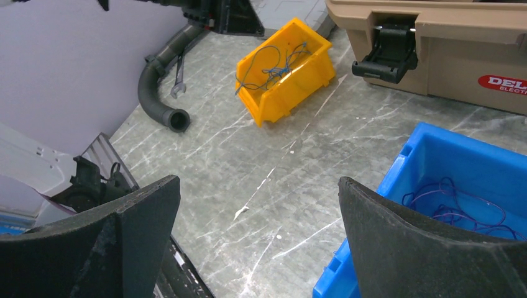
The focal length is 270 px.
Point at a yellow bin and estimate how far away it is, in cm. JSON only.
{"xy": [270, 100], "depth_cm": 45.9}
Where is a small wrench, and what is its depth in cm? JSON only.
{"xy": [180, 87], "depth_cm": 70.7}
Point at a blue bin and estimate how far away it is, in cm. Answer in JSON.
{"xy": [485, 169], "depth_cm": 25.8}
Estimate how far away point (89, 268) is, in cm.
7.4
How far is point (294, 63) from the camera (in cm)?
55.5
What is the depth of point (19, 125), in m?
0.649
